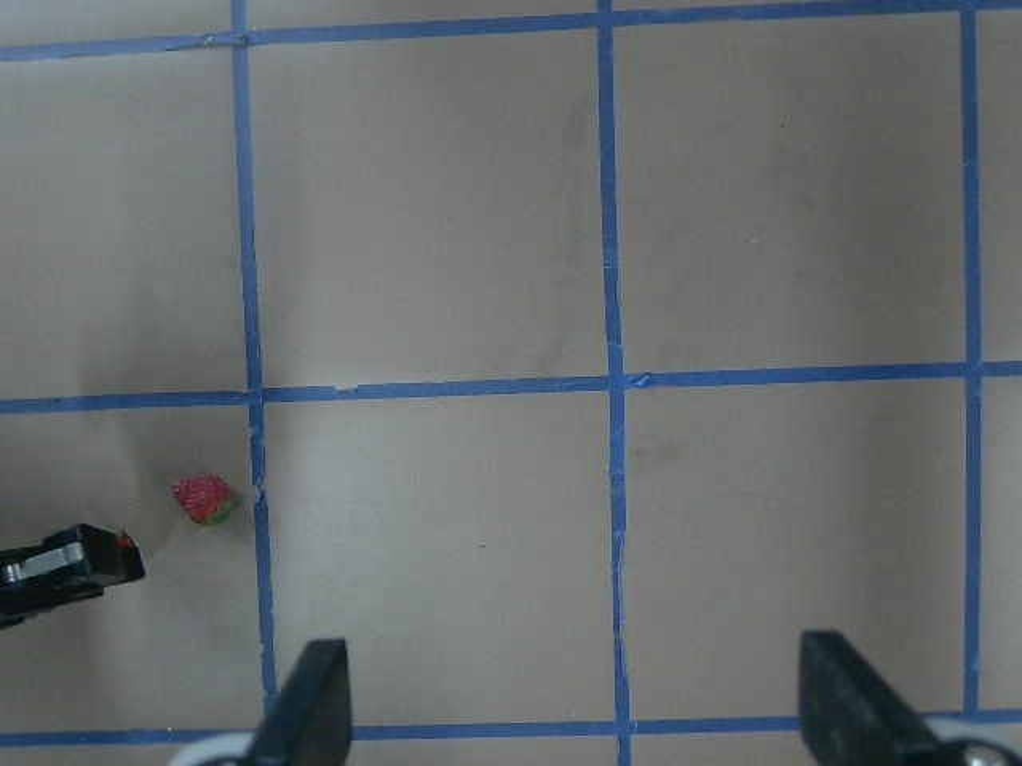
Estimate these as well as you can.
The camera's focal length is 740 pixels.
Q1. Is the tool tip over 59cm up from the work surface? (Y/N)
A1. N

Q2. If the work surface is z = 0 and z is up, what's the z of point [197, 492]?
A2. 2.8cm

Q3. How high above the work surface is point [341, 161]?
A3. 0.0cm

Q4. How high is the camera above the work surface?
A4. 49.5cm

